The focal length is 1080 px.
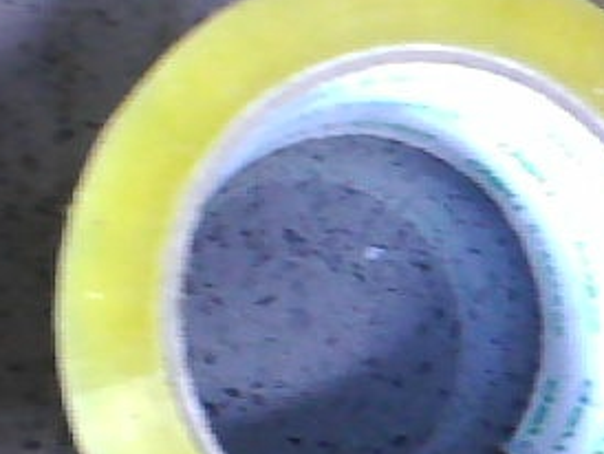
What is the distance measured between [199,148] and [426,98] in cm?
4.6

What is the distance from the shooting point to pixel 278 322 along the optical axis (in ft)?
0.692

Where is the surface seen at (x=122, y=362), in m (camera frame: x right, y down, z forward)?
(-0.026, 0.019, 0.153)

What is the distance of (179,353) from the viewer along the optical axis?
0.509 feet

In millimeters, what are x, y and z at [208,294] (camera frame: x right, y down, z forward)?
(-18, 13, 210)

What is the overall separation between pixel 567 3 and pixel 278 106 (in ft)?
0.158

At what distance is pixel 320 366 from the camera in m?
0.209

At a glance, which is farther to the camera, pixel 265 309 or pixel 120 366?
pixel 265 309

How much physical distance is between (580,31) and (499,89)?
0.015m

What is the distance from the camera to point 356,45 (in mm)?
167

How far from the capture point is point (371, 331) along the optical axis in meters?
0.212

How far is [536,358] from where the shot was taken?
0.702 ft

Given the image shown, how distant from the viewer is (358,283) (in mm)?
214

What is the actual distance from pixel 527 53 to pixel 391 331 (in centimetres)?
6.5

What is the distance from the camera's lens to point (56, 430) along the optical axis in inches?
7.94

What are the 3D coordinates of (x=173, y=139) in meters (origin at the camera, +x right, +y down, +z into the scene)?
(-0.019, -0.013, 0.159)

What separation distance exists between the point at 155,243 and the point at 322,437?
6.8cm

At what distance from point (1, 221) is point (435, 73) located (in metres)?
0.088

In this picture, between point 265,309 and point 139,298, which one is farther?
point 265,309

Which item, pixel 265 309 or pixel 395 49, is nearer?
pixel 395 49

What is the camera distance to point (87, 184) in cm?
15.7
